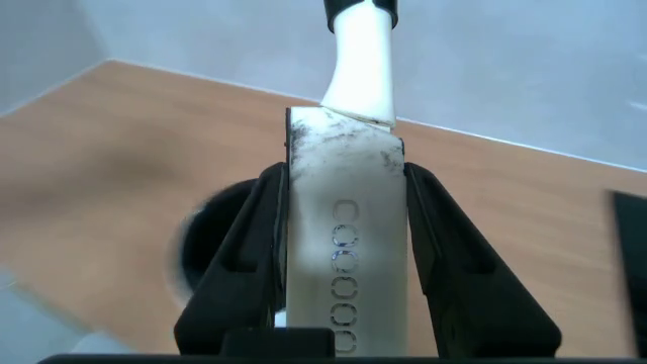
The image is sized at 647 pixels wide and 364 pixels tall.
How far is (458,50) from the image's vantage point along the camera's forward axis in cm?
55.0

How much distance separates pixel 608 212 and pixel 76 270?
0.864 metres

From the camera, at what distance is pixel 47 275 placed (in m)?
0.512

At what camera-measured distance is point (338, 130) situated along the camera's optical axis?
0.146m

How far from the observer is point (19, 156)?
770mm

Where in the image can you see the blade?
[344, 252]

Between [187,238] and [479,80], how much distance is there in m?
0.531

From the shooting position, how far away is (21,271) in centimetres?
52.0

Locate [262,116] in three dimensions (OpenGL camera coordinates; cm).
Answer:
(-14.8, 16.3, -81.3)

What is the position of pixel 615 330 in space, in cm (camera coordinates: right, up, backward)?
(36.2, -18.2, -40.4)

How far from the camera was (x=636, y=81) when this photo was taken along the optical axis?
470 millimetres

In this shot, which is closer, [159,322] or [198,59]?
[159,322]

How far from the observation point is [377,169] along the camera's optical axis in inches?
5.48

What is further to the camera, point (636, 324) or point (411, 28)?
point (411, 28)

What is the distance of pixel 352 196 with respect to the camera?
0.135 metres

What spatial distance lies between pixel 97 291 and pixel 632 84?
842 millimetres

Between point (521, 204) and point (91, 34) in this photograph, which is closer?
point (521, 204)

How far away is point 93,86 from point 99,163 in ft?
1.309
